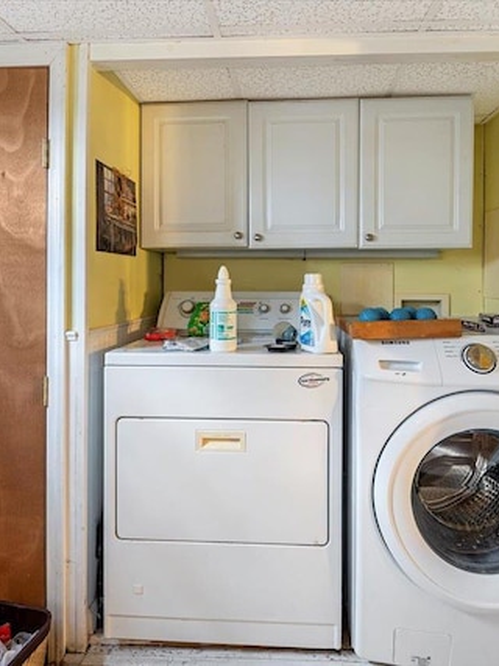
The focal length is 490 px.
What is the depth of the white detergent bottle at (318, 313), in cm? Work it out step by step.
Endpoints: (318, 273), (318, 353)
Actual span: about 26.3 cm
Span in the image = 353 - 273 = 80 px
Distance from the camera = focal length * actual span / span in the image = 490 * 26.3 / 80 = 161.1 cm
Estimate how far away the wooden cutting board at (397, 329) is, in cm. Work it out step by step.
Endpoints: (345, 331), (462, 328)
Actual span: about 35.8 cm
Span in the image = sqrt((462 - 345)^2 + (331 - 328)^2) = 117 px
Distance from the camera = focal length * actual span / span in the image = 490 * 35.8 / 117 = 149.9 cm
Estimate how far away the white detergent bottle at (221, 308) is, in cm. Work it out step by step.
Endpoints: (223, 264), (223, 351)
Actual span: about 28.4 cm
Span in the image = 351 - 264 = 87 px
Distance from the camera = focal length * actual span / span in the image = 490 * 28.4 / 87 = 160.0 cm
